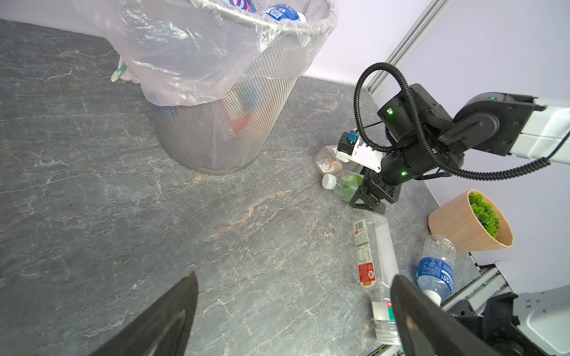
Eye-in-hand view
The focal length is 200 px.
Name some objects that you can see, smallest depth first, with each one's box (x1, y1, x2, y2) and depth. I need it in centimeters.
- clear plastic bag: [70, 0, 338, 106]; 18.3 cm
- metal mesh trash bin: [152, 31, 299, 174]; 30.2 cm
- clear plastic bottle: [353, 215, 401, 345]; 36.4 cm
- clear plastic bottle: [417, 235, 455, 306]; 41.1 cm
- green plant: [468, 193, 500, 239]; 46.9 cm
- orange plant pot: [428, 189, 514, 252]; 48.8 cm

